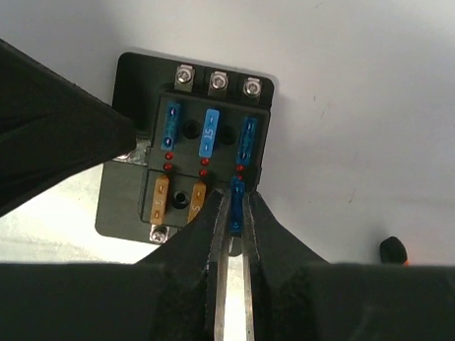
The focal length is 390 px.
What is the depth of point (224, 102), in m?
0.165
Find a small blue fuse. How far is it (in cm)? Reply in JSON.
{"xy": [243, 159], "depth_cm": 16.6}
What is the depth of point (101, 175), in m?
0.177
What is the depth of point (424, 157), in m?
0.188
